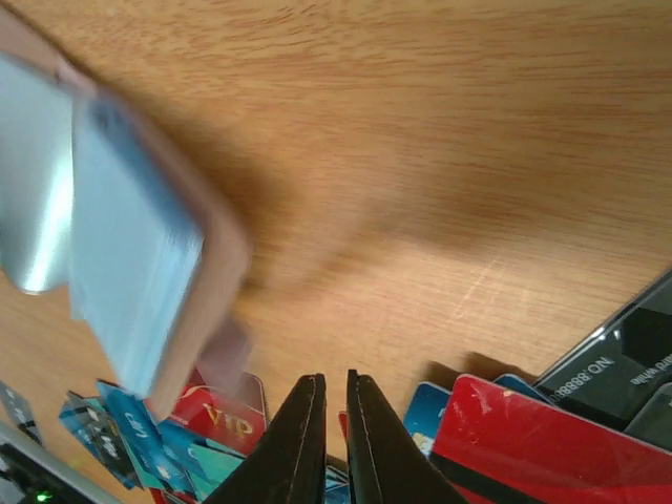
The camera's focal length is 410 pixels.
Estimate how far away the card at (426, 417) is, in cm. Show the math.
Actual size ~ 1.1 cm
Endpoints: (406, 411), (439, 422)
Size in the image = sqrt((439 - 406)**2 + (422 - 411)**2) = 35 px
Depth = focal length * actual size / size in the image = 410 * 1.1 / 35 = 12.9 cm
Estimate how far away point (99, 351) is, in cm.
24.0
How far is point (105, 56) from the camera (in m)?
0.13
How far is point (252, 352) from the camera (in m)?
0.17
